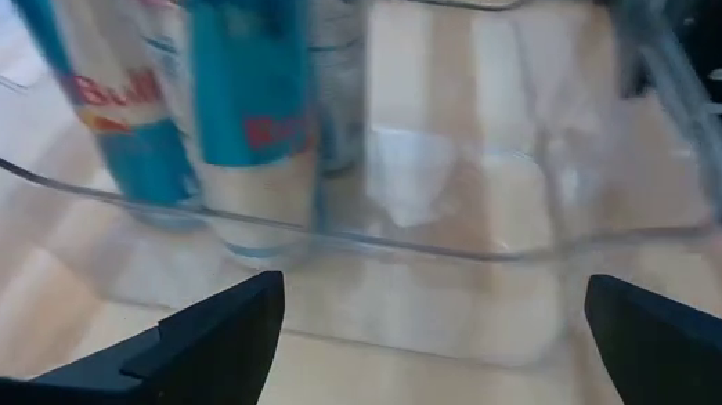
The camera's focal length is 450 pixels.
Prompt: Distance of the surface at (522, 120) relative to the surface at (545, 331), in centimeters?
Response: About 16.3 cm.

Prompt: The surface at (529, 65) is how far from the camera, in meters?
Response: I'd say 0.360 m.

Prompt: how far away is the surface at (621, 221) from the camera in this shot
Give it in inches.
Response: It's 9.7 in away.

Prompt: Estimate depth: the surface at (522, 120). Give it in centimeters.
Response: Close to 30.9 cm.

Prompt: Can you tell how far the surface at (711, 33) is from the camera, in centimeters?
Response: Its depth is about 45.6 cm.

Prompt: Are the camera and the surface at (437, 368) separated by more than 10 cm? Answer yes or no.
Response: Yes

